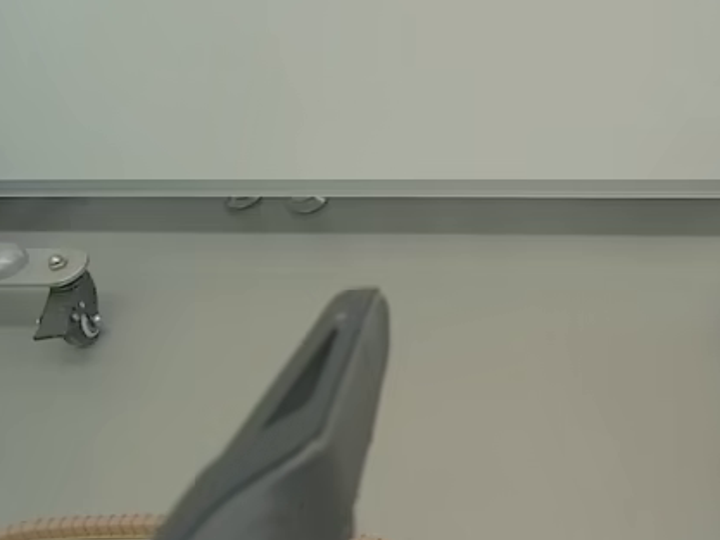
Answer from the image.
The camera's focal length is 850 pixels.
The camera sees the spot at (x=670, y=442) at a depth of 599mm.
The spot at (x=275, y=297) lies at roughly 815mm from the camera.
The distance of the spot at (x=392, y=88) from the spot at (x=109, y=535) is about 410mm.
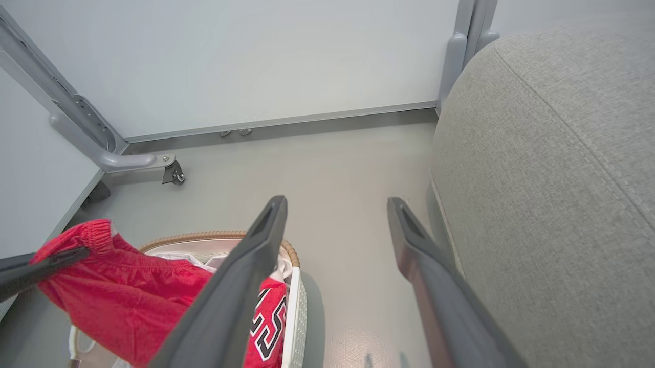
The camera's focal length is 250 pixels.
The camera sees the spot at (x=259, y=199) at a depth of 620mm.
The spot at (x=598, y=240) lies at roughly 152mm from the camera.
The distance of the spot at (x=598, y=188) from the spot at (x=183, y=169) is about 844mm.
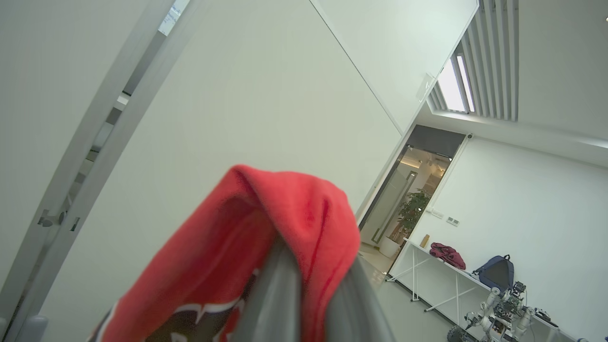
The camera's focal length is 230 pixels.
The camera sees the spot at (x=285, y=49) at a depth of 639mm.
The spot at (x=538, y=100) lies at roughly 2196mm from the camera.
The distance of the spot at (x=501, y=261) from the spot at (x=454, y=11) is about 3059mm.
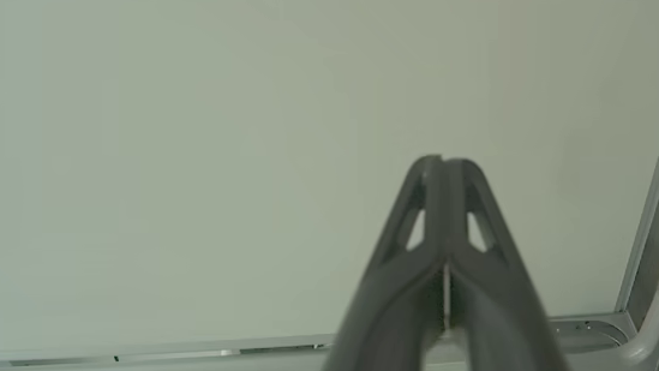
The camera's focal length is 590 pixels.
The camera sees the spot at (x=233, y=251) at a depth of 909mm.
The spot at (x=136, y=51) lies at roughly 721mm from the camera.
The distance of the spot at (x=233, y=251) from the spot at (x=141, y=183) is about 166mm.
